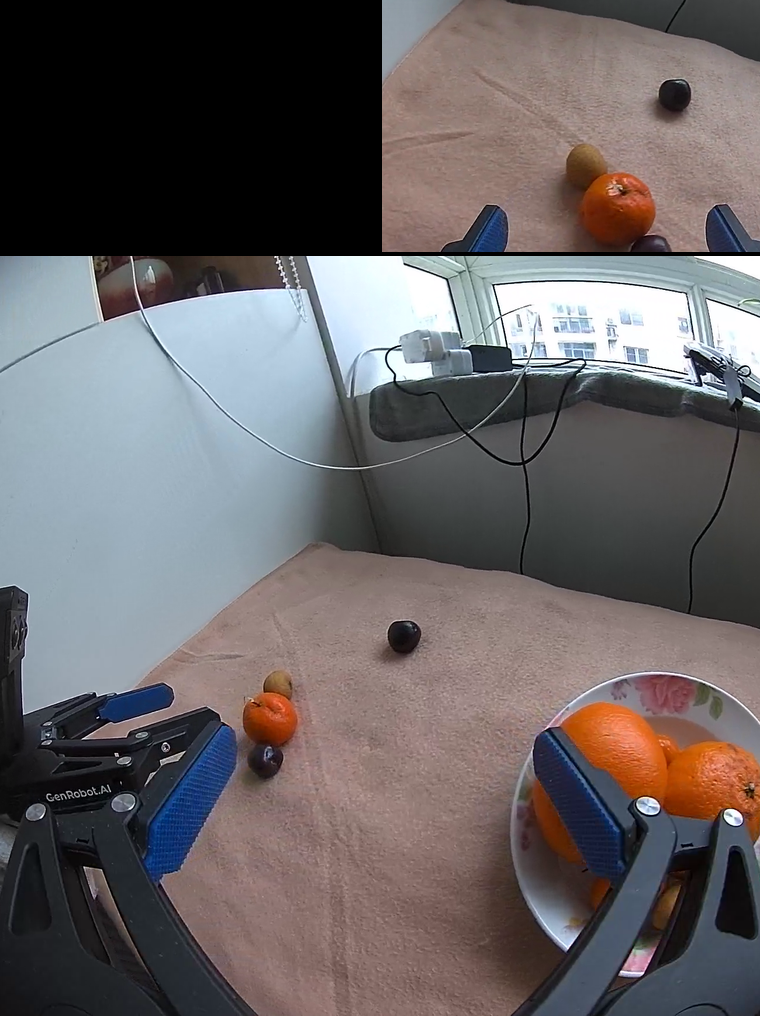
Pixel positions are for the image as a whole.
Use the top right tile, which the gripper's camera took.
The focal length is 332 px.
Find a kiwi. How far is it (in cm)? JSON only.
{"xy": [585, 164], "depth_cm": 19.2}
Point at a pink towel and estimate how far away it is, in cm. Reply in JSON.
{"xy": [506, 98], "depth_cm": 24.1}
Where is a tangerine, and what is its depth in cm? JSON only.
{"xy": [616, 207], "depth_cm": 16.3}
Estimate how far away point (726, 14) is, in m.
0.47
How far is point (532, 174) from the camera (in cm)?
20.1
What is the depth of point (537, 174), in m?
0.20
